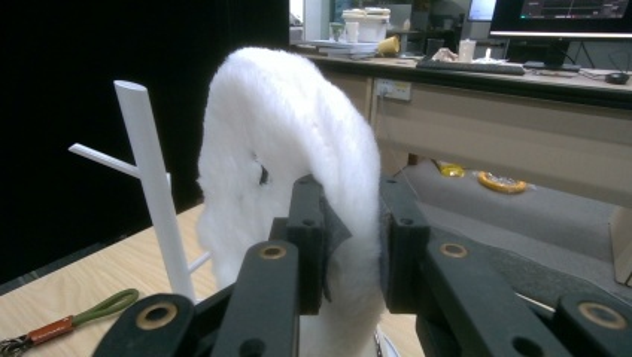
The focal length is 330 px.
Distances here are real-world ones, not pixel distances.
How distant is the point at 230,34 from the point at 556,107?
1.185 metres

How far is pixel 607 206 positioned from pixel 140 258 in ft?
7.782

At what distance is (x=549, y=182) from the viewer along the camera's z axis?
1.293 metres

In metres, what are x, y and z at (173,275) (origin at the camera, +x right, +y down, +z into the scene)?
(-0.133, 0.092, 0.303)

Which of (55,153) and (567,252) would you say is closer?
(55,153)

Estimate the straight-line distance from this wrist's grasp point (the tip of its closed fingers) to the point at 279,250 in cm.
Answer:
4.6

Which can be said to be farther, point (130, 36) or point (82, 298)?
point (130, 36)

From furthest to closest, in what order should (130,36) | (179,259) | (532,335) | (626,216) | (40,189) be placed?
(626,216) → (130,36) → (40,189) → (179,259) → (532,335)

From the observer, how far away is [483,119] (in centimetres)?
136.1

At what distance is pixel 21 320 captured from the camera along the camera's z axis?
1.165 feet

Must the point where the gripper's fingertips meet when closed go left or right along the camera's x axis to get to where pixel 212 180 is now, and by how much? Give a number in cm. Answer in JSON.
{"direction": "left", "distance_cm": 6.3}

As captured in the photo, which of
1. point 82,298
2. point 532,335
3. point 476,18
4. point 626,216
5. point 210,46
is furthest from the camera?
point 476,18

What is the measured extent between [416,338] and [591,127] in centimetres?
123.8

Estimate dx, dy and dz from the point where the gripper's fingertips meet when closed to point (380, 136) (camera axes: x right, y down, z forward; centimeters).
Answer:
(33.6, -23.0, 160.0)

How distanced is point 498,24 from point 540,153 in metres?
0.728

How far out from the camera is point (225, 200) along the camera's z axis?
168mm

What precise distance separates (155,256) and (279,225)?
435 millimetres

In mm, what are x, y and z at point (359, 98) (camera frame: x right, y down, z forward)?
(233, -416, 1697)

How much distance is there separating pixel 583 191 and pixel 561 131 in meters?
0.250

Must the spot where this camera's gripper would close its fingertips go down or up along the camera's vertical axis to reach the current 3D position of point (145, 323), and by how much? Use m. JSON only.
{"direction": "down", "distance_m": 0.018}

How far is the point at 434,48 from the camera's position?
1.900 metres

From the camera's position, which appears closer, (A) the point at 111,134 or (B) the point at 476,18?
(A) the point at 111,134

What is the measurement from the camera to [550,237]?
5.198 feet

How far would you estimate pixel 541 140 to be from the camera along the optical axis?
1.253 metres

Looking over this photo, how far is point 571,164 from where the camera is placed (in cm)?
122.2

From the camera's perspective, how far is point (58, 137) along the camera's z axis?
70.4 cm

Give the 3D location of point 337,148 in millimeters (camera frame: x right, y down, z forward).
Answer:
(7, -9, 96)
